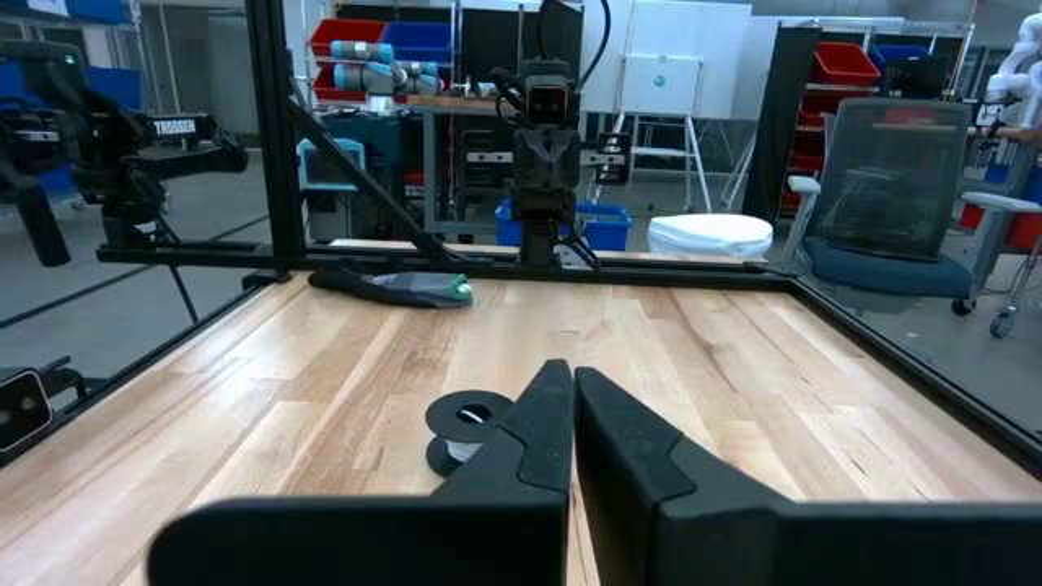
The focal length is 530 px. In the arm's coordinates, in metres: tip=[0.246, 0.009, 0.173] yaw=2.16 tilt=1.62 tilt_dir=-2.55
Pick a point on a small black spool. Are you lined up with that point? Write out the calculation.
Small black spool: at (464, 406)
Spot straight below the gripper: below the image
Gap right in the image ~ -0.049 m
Gap up in the image ~ 0.240 m
Image right, in the arm's axes = (cos(yaw), sin(yaw)) = (cos(2.16), sin(2.16)) = (-0.556, 0.831)
Image up, in the arm's axes = (-sin(yaw), cos(yaw)) = (-0.831, -0.556)
Move = gap right * image right + gap up * image up = -0.049 * (-0.556, 0.831) + 0.240 * (-0.831, -0.556) = (-0.172, -0.174) m
New position = tip + move = (0.246, 0.009) + (-0.172, -0.174) = (0.074, -0.165) m
Distance to move = sqrt((-0.172)**2 + (-0.174)**2) = 0.245 m
Lined up (within 0.02 m)? 0.245 >= 0.02, so no
